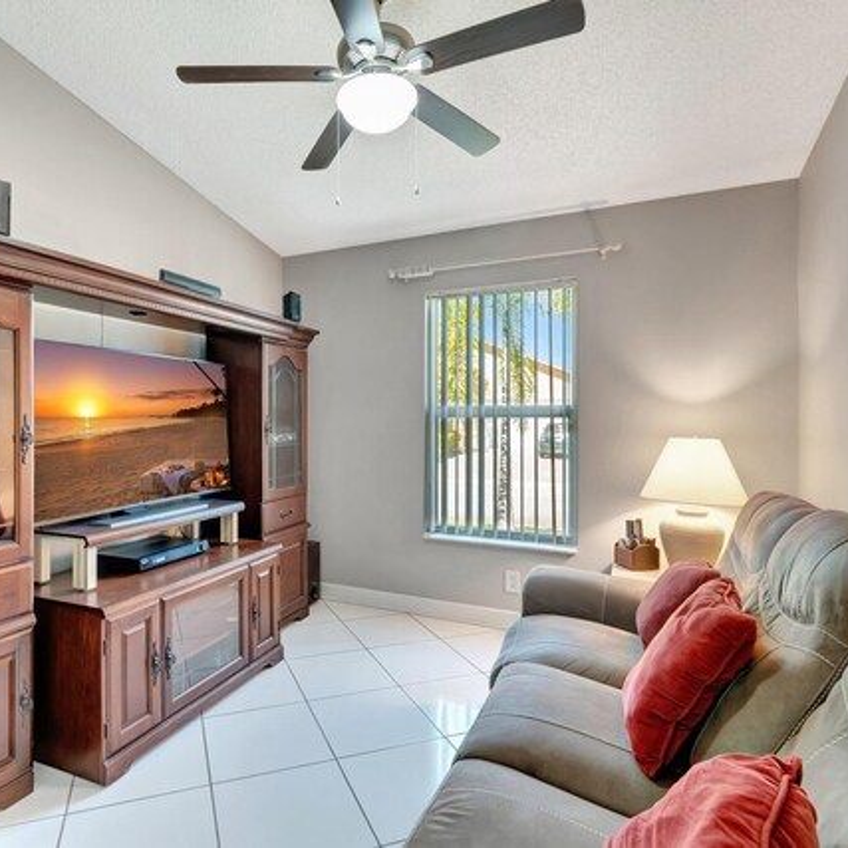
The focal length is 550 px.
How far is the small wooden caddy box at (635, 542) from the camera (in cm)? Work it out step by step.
Endpoints: (636, 517), (636, 572)
Real size ≈ 27.8 cm
Apparent size = 572 − 517 = 55 px
Distance from the camera = focal length × real size ÷ apparent size = 550 × 27.8 ÷ 55 = 278.0 cm
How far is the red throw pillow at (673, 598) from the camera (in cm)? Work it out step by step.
Endpoints: (637, 634), (709, 565)
Real size ≈ 33.0 cm
Apparent size = √((709 − 637)² + (634 − 565)²) = 100 px
Distance from the camera = focal length × real size ÷ apparent size = 550 × 33.0 ÷ 100 = 181.5 cm
